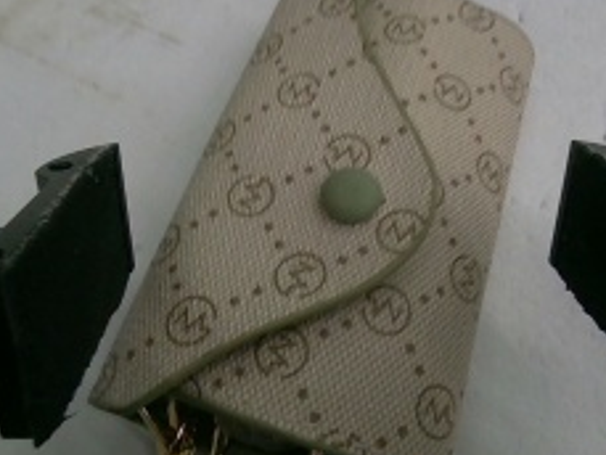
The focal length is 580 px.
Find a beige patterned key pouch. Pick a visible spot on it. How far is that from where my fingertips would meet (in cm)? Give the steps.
Where the fingertips would meet: pixel (341, 242), depth ≈ 11.2 cm
Beige patterned key pouch: pixel (287, 371), depth ≈ 8.8 cm
Forward = object depth - fingertip depth = 8.8 - 11.2 = -2.4 cm
Right of the fingertips ≈ -1.0 cm
Down from the fingertips ≈ 1.8 cm
Distance = √(forward² + right² + down²) = √((-2.4)² + (-1.0)² + 1.8²) = 3.2 cm
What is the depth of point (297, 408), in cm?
8.6
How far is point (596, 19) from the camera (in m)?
0.161
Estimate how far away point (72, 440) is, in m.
0.109
